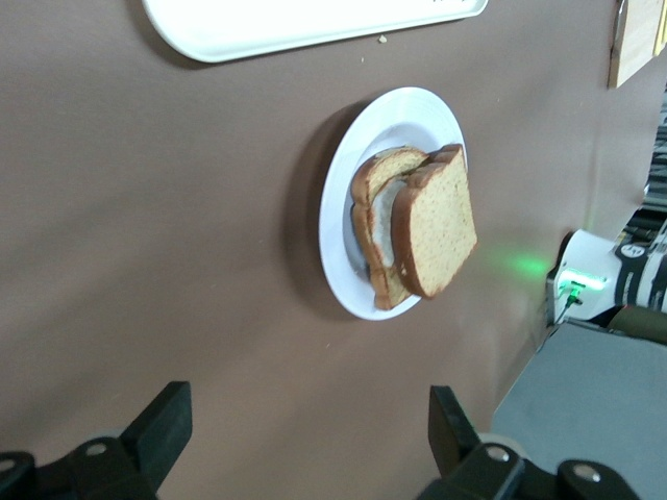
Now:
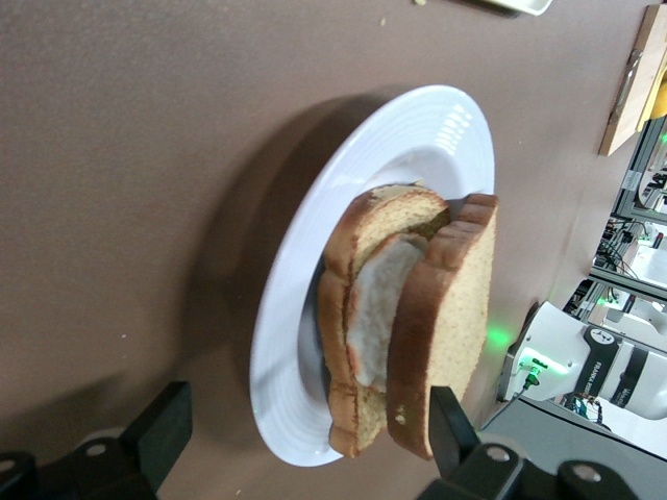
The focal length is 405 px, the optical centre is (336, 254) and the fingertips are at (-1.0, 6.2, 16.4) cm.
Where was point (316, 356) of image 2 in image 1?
[360, 258]
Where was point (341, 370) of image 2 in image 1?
[373, 259]
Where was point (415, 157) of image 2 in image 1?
[397, 130]
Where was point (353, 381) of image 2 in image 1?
[381, 265]
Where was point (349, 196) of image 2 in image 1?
[356, 159]
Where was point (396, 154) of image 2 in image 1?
[381, 131]
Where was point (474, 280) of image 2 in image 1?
[445, 196]
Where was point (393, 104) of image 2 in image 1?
[371, 105]
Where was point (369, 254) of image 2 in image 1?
[378, 190]
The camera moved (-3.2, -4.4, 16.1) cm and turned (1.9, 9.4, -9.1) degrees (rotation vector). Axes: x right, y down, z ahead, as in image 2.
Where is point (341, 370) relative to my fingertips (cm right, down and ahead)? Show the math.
In image 1: (373, 259)
Lens distortion: small
With the camera's turn undone = (373, 259) rotated by (-1.9, -9.4, 9.1) degrees = (304, 273)
Disparity in y = 273 - 370 = -97 px
Pixels from centre = 273 - 254 = 19 px
Depth = (focal length × move down - pixels from centre × move ahead) / disparity = (405 × (-4.4) - 19 × 16.1) / (-97) = (-1782 - 305.9) / (-97) = -2087.9 / (-97) = 21.5 cm
Right of the camera = (x - centre x) × depth / focal length = (341 - 336) × 21.5 / 405 = 0.3 cm
Down from the camera = (y - centre y) × depth / focal length = (370 - 254) × 21.5 / 405 = 6.2 cm
From the fingertips = (right, down, depth) - fingertips = (0.3, 6.2, 21.5) - (-1.0, 6.2, 16.4) = (1.3, 0.0, 5.1) cm
If I closed now, would that point be between the fingertips? no
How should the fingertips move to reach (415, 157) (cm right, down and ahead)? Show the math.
In image 1: (397, 130)
Lens distortion: small
With the camera's turn undone = (397, 130) rotated by (-1.9, -9.4, 9.1) degrees = (347, 152)
Disparity in x = 347 - 415 = -68 px
Pixels from centre = 347 - 336 = 11 px
Depth = (focal length × move right - pixels from centre × move ahead) / disparity = (405 × (-3.2) - 11 × 16.1) / (-68) = (-1296 - 177.1) / (-68) = -1473.1 / (-68) = 21.7 cm
Right of the camera = (x - centre x) × depth / focal length = (415 - 336) × 21.7 / 405 = 4.2 cm
Down from the camera = (y - centre y) × depth / focal length = (157 - 254) × 21.7 / 405 = -5.2 cm
From the fingertips = (right, down, depth) - fingertips = (4.2, -5.2, 21.7) - (-1.0, 6.2, 16.4) = (5.2, -11.4, 5.3) cm
If I closed now, would that point be between the fingertips? no
